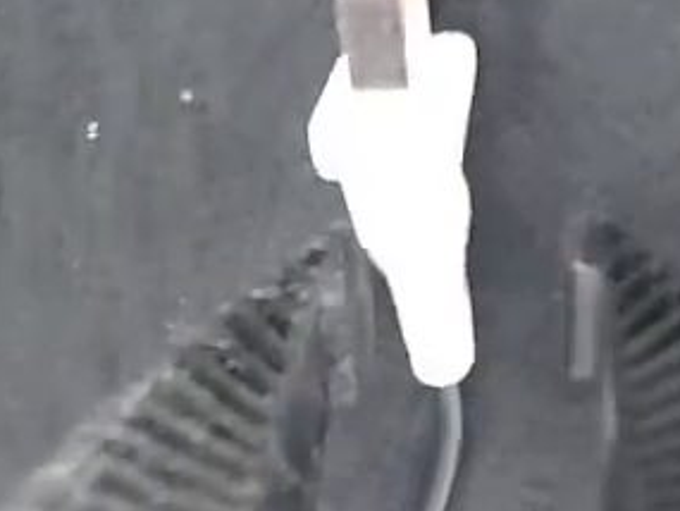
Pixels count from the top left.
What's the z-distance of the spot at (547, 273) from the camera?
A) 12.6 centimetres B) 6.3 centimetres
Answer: A)
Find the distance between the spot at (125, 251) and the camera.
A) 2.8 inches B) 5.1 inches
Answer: B)
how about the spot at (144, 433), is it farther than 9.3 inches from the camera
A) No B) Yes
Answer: A)
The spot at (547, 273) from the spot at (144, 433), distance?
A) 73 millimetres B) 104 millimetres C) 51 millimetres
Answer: C)
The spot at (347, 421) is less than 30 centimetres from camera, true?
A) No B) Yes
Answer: B)
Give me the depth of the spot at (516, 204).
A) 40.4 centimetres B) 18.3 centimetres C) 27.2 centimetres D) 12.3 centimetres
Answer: D)
